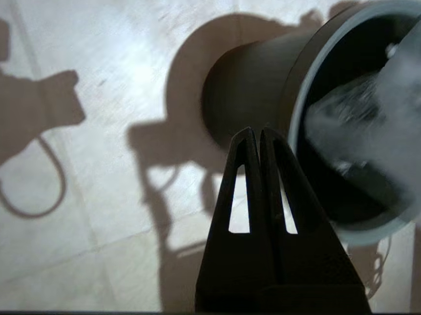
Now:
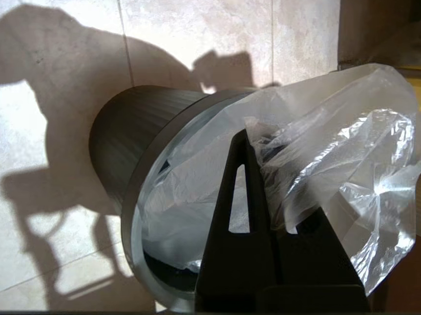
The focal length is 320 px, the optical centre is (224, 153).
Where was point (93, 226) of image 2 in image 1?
[201, 183]
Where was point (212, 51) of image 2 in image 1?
[313, 10]
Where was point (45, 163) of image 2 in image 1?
[163, 116]
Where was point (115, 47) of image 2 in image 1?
[227, 4]
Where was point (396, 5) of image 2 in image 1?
out of view
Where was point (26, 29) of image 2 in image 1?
out of view
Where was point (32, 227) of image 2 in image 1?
[151, 180]
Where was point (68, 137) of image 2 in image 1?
[184, 92]
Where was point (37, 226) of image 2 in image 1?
[154, 178]
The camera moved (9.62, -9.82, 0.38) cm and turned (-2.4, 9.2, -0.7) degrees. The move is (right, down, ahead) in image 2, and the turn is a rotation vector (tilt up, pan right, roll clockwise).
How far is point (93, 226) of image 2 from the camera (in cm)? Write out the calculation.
Same point in image 1: (201, 183)
Lens distortion: small
With the camera's turn undone = (201, 183) rotated by (2.4, -9.2, 0.7) degrees = (148, 169)
Disparity in y = 169 - 226 = -57 px
Pixels from centre = 169 - 153 = 16 px
Depth = (focal length * move down - pixels from centre * move ahead) / disparity = (320 * (-9.82) - 16 * 0.38) / (-57) = (-3142.4 - 6.08) / (-57) = -3148.48 / (-57) = 55.2 cm
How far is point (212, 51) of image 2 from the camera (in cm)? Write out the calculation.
Same point in image 1: (313, 10)
Lens distortion: small
With the camera's turn undone = (313, 10) rotated by (2.4, -9.2, 0.7) degrees = (263, -1)
Disparity in y = -1 - 51 = -52 px
Pixels from centre = -1 - 153 = -154 px
Depth = (focal length * move down - pixels from centre * move ahead) / disparity = (320 * (-9.82) - (-154) * 0.38) / (-52) = (-3142.4 - (-58.52)) / (-52) = -3083.88 / (-52) = 59.3 cm
